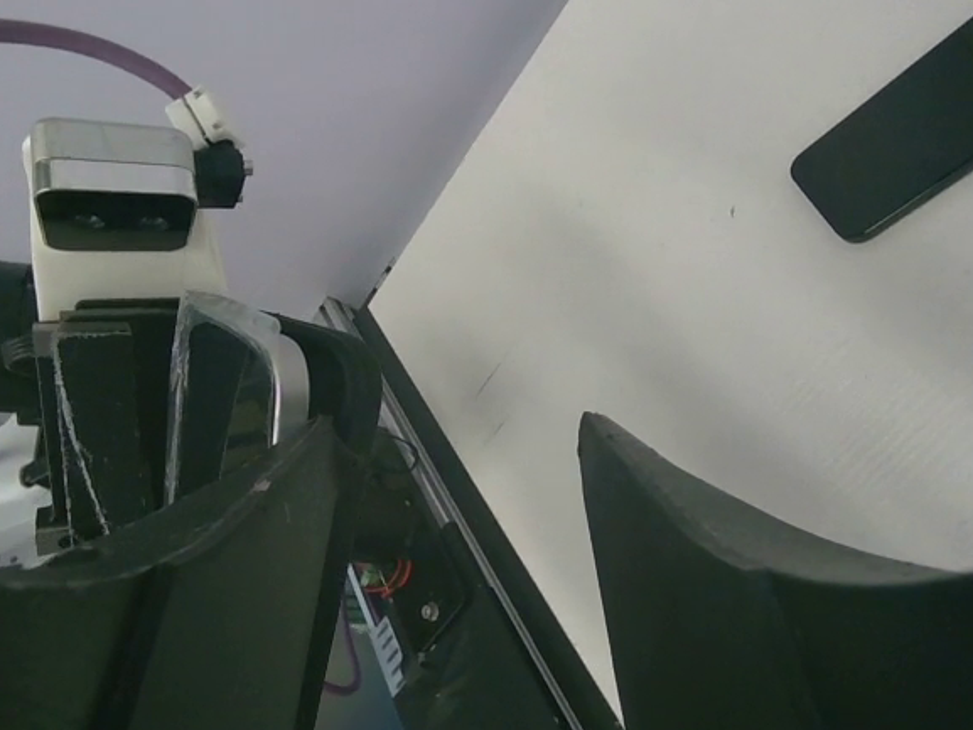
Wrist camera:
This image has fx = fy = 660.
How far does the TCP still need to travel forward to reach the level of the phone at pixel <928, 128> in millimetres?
226
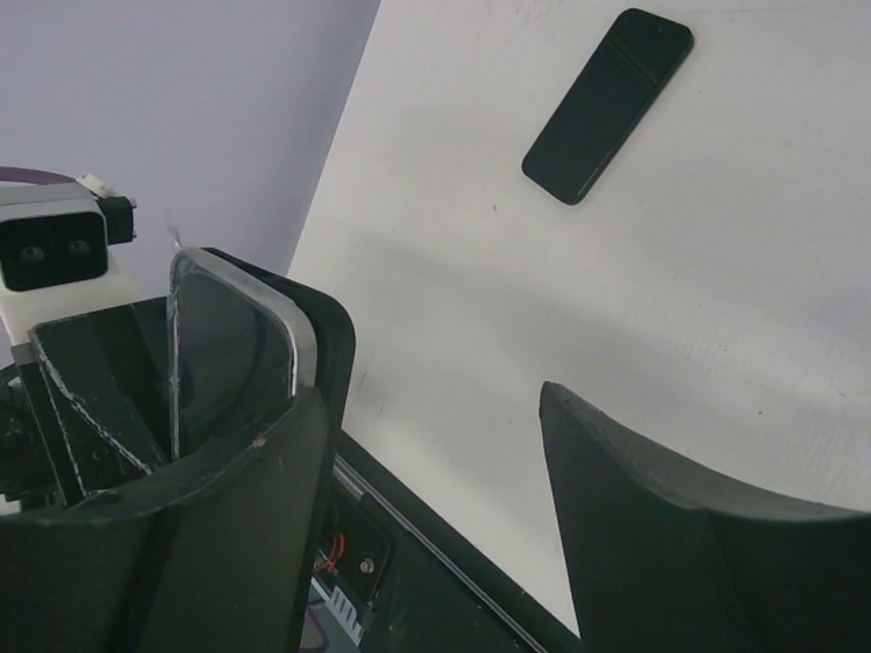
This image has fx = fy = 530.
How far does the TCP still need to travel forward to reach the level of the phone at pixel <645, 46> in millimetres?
335
